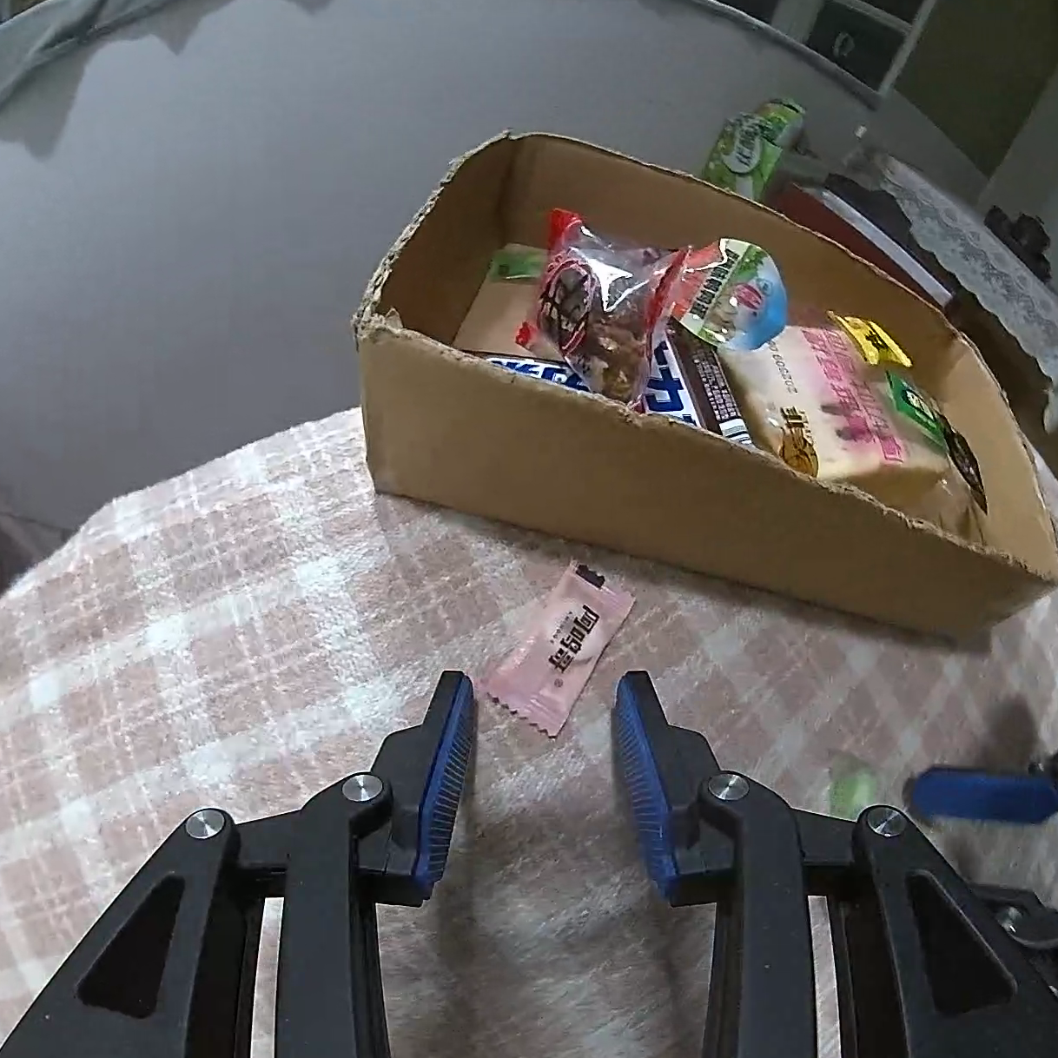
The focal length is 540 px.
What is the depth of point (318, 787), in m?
0.116
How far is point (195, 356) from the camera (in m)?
0.489
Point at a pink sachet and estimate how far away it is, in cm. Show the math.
Location: (543, 675)
Edges: (529, 625), (593, 667)
Size in pixels = √((593 − 529)² + (667 − 625)²) = 77 px
True size ≈ 2.2 cm
Distance = focal length × true size ÷ size in pixels = 540 × 2.2 ÷ 77 = 15.4 cm
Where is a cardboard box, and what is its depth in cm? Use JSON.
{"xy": [470, 435], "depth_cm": 12.6}
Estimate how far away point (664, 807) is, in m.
0.075
